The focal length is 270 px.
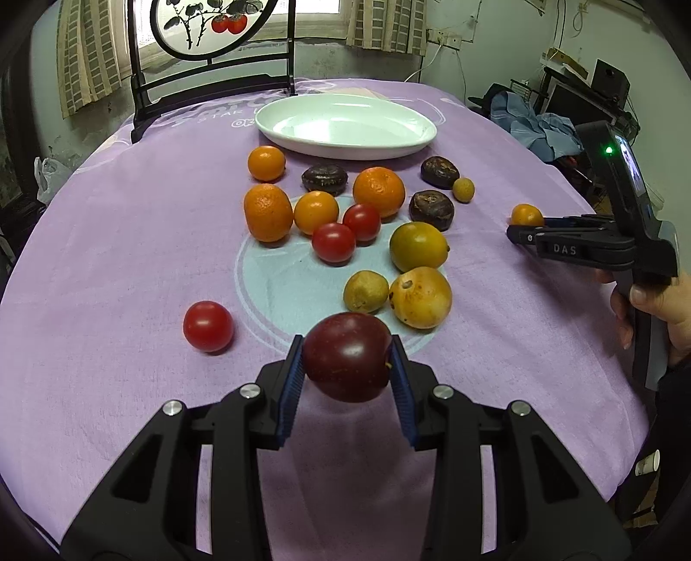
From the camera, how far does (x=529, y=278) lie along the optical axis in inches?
7.67

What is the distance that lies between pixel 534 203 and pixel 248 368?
1.200ft

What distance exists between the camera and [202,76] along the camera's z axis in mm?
759

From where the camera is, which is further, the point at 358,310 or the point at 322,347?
the point at 358,310

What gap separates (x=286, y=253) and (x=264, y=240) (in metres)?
0.020

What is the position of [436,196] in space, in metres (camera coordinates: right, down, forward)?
(0.083, -0.070, 0.224)

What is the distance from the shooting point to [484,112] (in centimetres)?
99.2

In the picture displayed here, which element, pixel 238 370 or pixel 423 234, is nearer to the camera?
pixel 238 370

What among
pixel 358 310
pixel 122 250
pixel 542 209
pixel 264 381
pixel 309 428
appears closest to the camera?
pixel 264 381

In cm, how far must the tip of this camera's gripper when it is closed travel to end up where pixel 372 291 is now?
3.7

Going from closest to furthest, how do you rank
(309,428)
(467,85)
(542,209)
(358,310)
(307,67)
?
(309,428), (358,310), (542,209), (307,67), (467,85)

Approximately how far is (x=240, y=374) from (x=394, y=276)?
122 millimetres

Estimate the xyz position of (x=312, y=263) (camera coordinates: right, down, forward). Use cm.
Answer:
(-2.4, -0.7, 19.0)

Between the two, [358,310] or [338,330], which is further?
[358,310]

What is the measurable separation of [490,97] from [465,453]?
53.12 inches

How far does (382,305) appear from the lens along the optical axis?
6.68 inches

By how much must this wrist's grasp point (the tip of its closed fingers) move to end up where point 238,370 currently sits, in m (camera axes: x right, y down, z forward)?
(-0.061, 0.020, 0.005)

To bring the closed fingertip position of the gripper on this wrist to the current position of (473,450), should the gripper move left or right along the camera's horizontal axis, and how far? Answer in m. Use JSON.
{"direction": "right", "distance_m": 0.033}

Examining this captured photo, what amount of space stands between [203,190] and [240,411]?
24.5cm

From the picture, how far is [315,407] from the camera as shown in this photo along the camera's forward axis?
0.126 m

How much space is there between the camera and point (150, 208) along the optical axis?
219mm

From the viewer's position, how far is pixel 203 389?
0.410ft

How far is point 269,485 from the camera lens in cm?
9.6

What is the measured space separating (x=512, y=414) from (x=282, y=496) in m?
0.110

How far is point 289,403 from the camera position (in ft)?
0.263

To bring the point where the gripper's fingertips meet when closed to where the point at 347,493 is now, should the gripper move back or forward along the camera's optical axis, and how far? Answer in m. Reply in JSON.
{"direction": "back", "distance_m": 0.034}

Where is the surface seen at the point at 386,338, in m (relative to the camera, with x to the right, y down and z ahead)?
(0.016, 0.026, 0.104)
